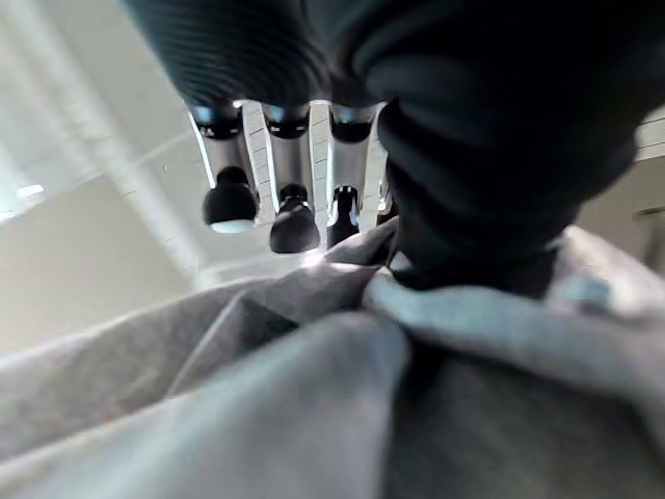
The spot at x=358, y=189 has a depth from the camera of 16.6 cm.
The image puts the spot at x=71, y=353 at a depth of 7.2 cm.
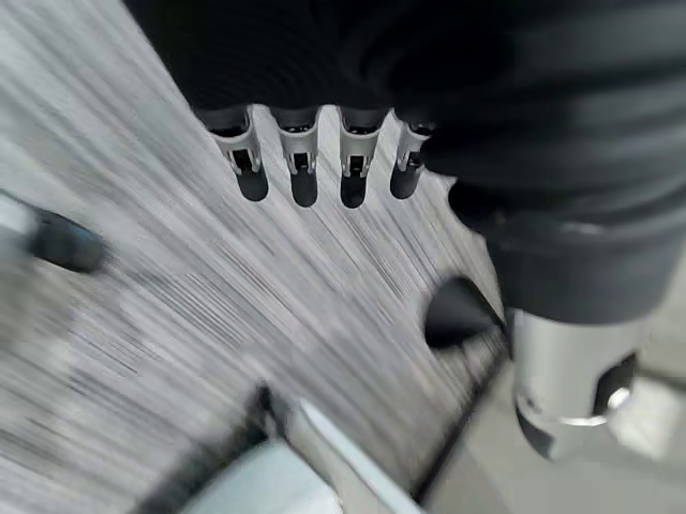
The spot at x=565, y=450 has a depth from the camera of 10.0 cm.
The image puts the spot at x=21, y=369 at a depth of 50.0 cm.
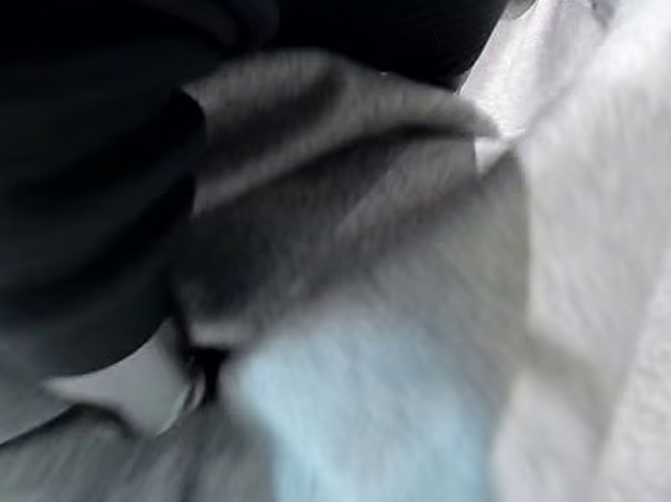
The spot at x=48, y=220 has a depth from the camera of 5.7 cm.
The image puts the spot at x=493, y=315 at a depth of 9.6 cm.
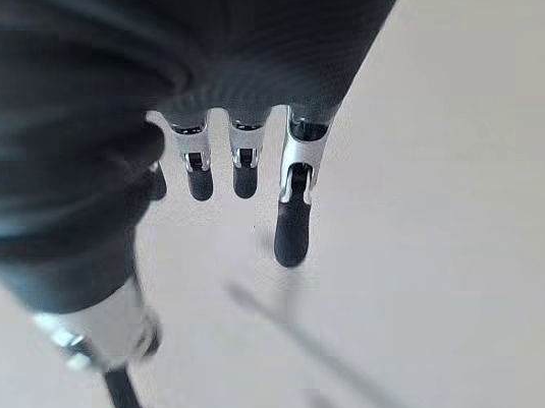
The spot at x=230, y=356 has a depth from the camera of 37.4 cm.
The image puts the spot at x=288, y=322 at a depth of 37.8 cm.
